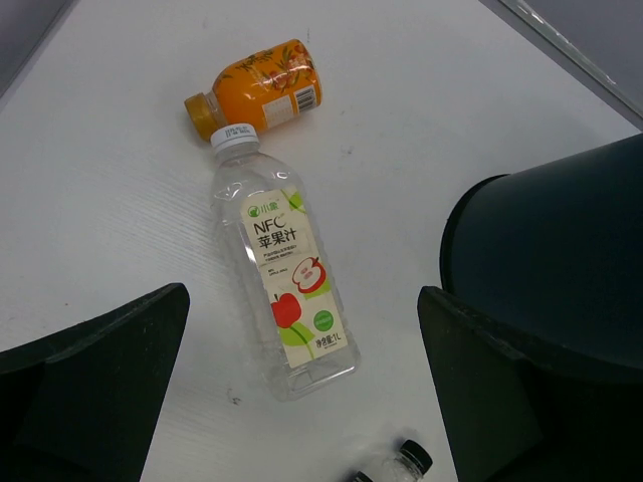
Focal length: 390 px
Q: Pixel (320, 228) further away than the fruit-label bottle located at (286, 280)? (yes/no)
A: Yes
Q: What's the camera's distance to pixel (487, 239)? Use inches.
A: About 15.3 inches
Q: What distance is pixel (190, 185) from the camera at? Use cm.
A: About 36.4 centimeters
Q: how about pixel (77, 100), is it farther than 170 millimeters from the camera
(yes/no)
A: Yes
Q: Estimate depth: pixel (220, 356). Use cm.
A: About 35.7 centimeters
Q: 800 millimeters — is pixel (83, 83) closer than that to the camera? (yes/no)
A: Yes
